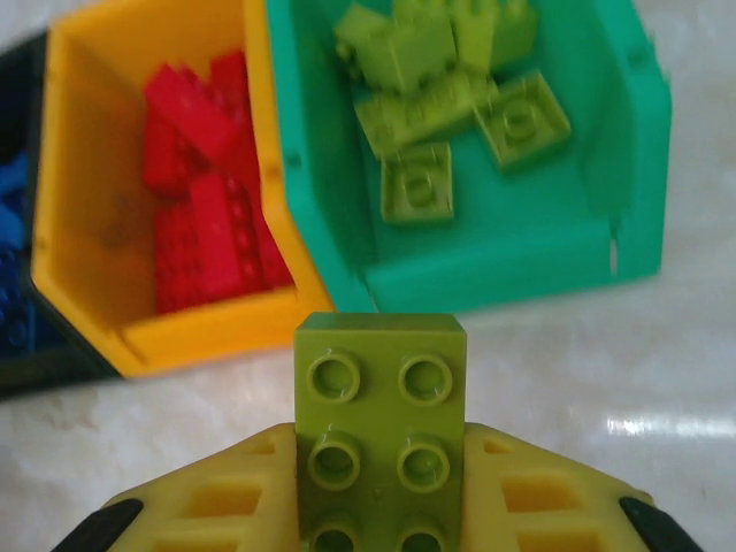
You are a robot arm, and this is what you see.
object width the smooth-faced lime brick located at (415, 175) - 3.2 cm.
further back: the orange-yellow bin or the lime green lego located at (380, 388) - The orange-yellow bin.
